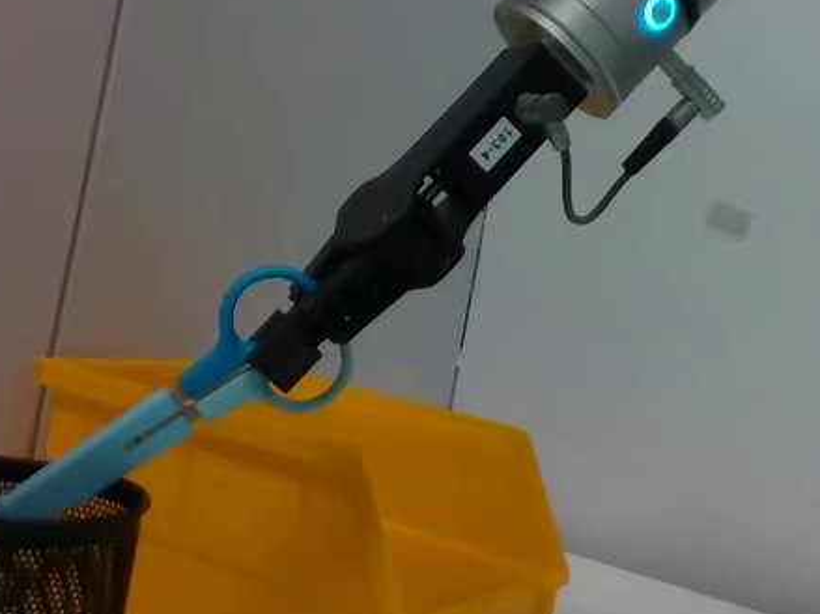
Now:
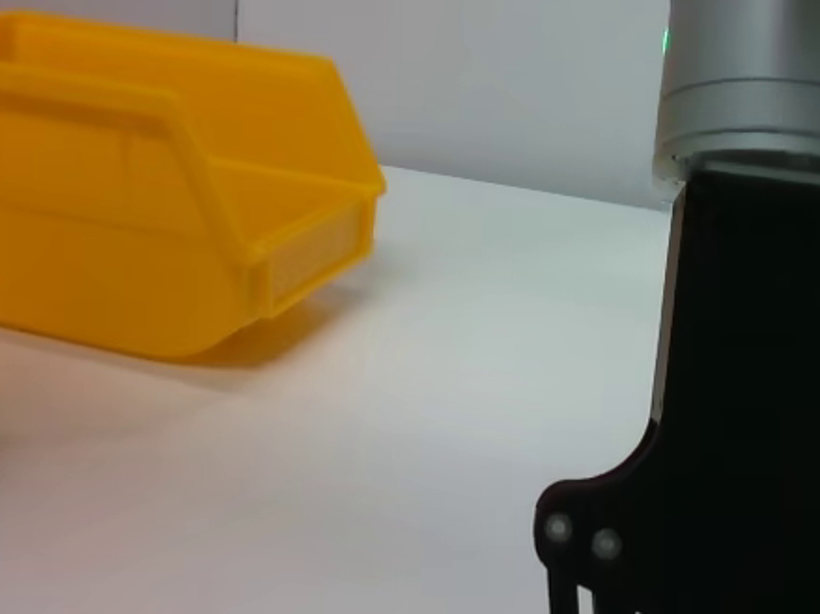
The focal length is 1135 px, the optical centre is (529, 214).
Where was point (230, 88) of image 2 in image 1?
[425, 453]
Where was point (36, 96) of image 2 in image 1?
[232, 439]
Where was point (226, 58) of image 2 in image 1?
[426, 423]
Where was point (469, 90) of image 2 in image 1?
[677, 487]
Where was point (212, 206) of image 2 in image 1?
[377, 572]
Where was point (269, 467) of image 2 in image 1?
out of view
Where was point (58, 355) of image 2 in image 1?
out of view
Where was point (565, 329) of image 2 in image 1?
out of view
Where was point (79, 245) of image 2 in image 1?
[242, 601]
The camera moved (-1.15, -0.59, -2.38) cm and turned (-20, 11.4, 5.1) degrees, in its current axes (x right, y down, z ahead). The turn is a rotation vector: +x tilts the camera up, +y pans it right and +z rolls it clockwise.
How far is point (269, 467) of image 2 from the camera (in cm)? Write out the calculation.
Match in image 1: out of view, so can't triangulate
Depth by eye ≈ 41.2 cm
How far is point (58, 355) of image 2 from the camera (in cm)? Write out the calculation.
Match in image 1: out of view, so can't triangulate
Depth by eye ≈ 48.5 cm
